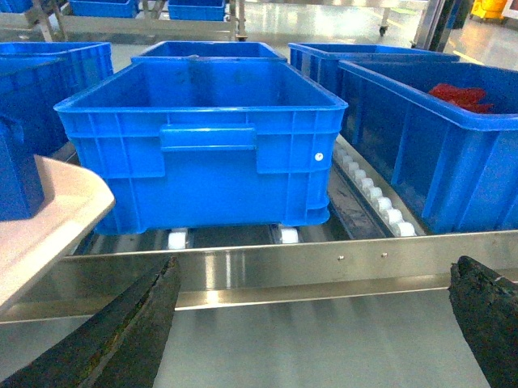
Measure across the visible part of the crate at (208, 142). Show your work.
Physical span ≈ 29.0 cm
Endpoints: (77, 149), (336, 137)
Span in the image = √((336 - 77)² + (149 - 137)²) = 259 px
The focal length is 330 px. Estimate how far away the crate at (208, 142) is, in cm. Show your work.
Distance from the camera = focal length · physical span / span in the image = 330 · 29.0 / 259 = 36.9 cm
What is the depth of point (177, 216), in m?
0.410
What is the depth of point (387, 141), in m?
0.579
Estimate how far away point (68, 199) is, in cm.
34.1
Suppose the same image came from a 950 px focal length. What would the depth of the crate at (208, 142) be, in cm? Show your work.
Distance from the camera = focal length · physical span / span in the image = 950 · 29.0 / 259 = 106.4 cm
